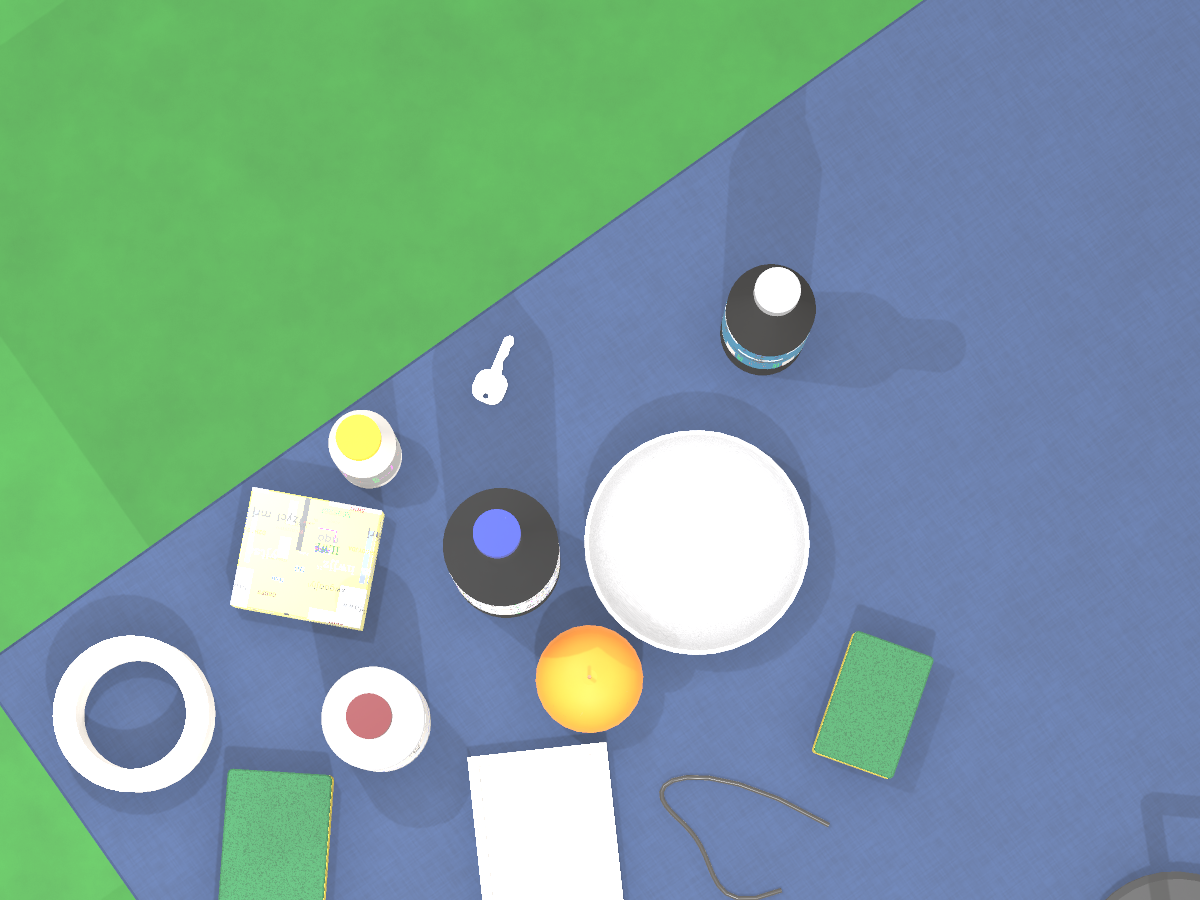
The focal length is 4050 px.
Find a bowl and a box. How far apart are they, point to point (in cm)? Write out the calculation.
Bowl: pixel (696, 542), depth ≈ 283.4 cm
Box: pixel (307, 558), depth ≈ 279.6 cm
Gap across the image ≈ 27.0 cm
Depth gap = 283.4 - 279.6 = 3.8 cm
Distance = √(gap across the image² + depth gap²) = √(27.0² + 3.8²) = 27.3 cm
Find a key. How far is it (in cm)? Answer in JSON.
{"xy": [493, 377], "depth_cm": 284.5}
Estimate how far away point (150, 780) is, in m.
2.77
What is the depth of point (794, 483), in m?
2.84
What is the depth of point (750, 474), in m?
2.82
